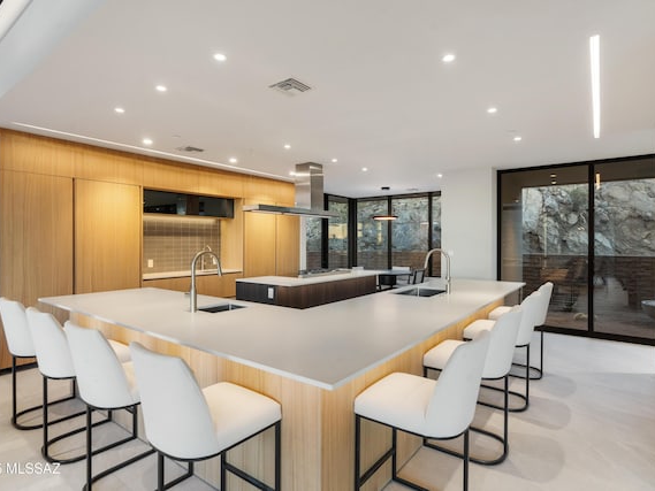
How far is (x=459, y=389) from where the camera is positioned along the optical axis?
157cm

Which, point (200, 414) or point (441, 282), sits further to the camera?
point (441, 282)

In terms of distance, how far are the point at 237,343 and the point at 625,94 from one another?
3.37 meters

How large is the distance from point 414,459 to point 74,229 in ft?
13.7

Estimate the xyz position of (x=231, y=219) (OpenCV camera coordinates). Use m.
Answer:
(-1.60, -0.44, 6.38)

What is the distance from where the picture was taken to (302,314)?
254cm

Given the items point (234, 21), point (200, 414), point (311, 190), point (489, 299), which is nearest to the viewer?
point (200, 414)

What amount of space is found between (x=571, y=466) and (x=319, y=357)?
1847 millimetres

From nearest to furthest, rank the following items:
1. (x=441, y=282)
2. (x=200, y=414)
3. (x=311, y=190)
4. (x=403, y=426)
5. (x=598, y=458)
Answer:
(x=200, y=414) < (x=403, y=426) < (x=598, y=458) < (x=441, y=282) < (x=311, y=190)

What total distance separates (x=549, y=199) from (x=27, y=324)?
628 cm

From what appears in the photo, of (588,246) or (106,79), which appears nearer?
(106,79)

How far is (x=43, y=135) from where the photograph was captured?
402cm

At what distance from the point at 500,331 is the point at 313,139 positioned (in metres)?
2.89

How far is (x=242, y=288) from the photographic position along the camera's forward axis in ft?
16.6

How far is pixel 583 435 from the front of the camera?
265cm

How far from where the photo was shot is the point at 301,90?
2.82 metres

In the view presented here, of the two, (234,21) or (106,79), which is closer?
(234,21)

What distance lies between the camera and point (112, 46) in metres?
2.18

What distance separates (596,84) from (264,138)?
297 cm

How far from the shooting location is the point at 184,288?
5452mm

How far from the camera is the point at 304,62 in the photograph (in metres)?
2.41

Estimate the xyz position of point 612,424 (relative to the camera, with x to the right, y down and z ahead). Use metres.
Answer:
(2.10, 1.32, 2.81)

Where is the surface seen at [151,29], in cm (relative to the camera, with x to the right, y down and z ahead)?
(-93, -114, 201)
